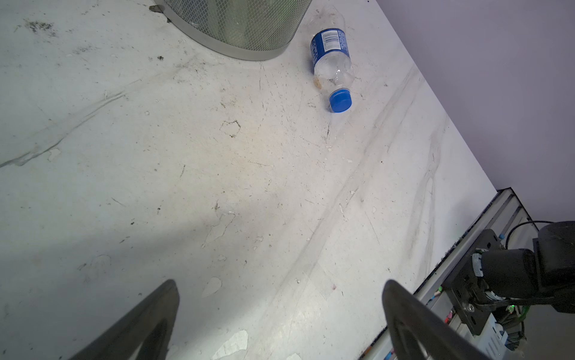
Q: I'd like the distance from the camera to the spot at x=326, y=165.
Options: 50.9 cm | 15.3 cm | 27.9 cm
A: 27.9 cm
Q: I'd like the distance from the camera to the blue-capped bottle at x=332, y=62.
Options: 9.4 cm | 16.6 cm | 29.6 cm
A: 29.6 cm
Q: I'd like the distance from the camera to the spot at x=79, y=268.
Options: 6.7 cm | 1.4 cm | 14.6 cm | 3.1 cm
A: 14.6 cm
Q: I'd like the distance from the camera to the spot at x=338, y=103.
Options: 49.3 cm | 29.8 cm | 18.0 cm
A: 29.8 cm
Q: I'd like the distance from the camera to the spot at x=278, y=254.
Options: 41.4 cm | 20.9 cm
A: 20.9 cm
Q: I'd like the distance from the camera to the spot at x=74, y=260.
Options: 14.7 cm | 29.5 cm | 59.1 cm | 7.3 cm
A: 14.7 cm
